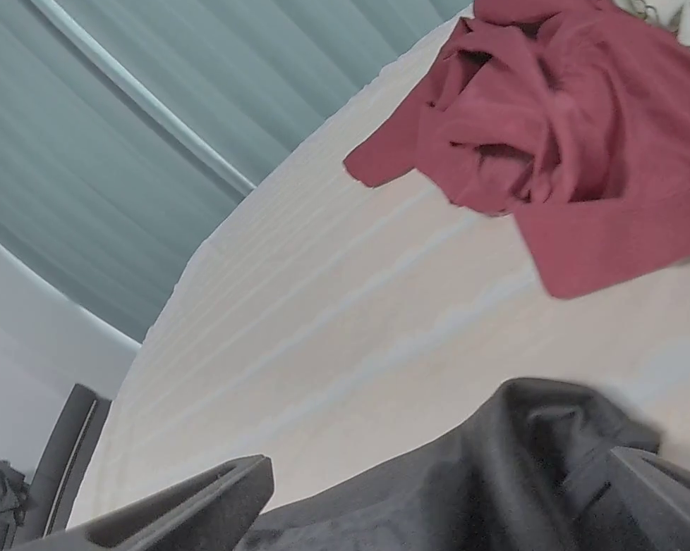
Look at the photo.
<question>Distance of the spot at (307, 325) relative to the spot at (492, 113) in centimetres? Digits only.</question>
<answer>22</answer>
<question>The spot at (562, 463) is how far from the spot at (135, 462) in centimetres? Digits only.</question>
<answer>61</answer>
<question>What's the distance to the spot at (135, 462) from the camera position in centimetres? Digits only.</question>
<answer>50</answer>
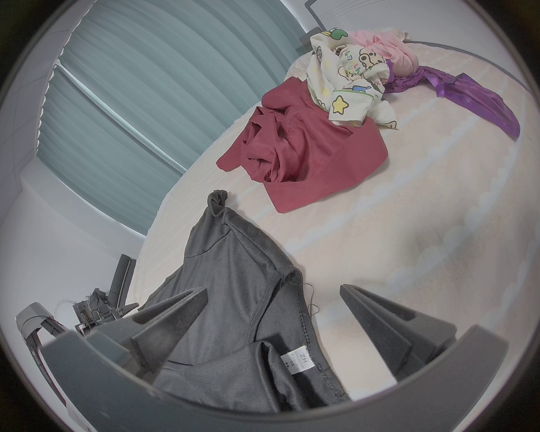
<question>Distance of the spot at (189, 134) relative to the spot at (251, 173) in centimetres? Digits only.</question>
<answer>142</answer>
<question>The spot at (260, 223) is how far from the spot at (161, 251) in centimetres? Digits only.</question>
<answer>51</answer>
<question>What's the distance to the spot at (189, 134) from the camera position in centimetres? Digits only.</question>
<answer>122</answer>
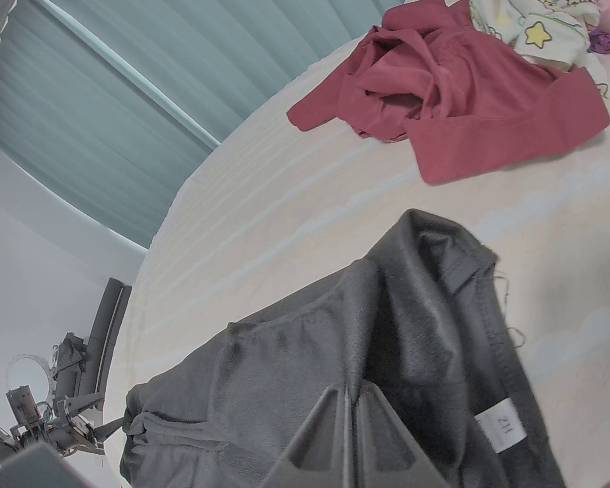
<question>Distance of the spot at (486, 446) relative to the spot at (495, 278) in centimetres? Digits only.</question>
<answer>8</answer>
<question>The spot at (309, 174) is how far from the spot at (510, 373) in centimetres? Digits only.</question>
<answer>27</answer>
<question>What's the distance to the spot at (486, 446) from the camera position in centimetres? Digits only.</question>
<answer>5</answer>
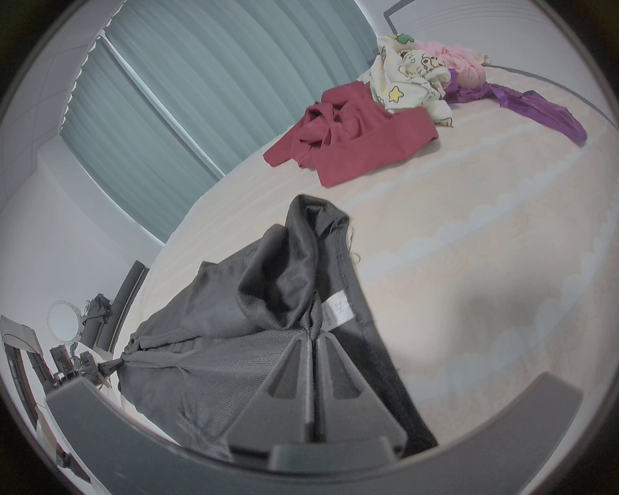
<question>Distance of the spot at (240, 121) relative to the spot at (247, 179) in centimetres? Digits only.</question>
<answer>112</answer>
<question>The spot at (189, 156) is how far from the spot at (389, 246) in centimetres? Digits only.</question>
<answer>196</answer>
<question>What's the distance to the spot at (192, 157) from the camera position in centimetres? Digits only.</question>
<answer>133</answer>
